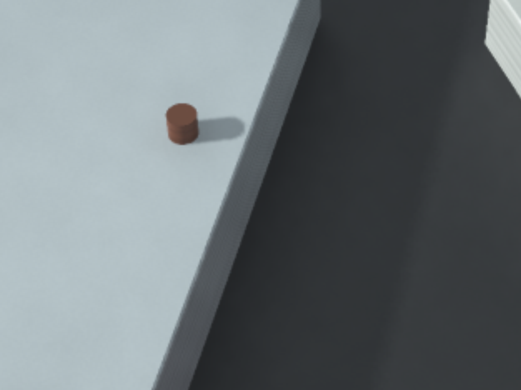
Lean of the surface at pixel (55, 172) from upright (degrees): 90
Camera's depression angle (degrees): 49
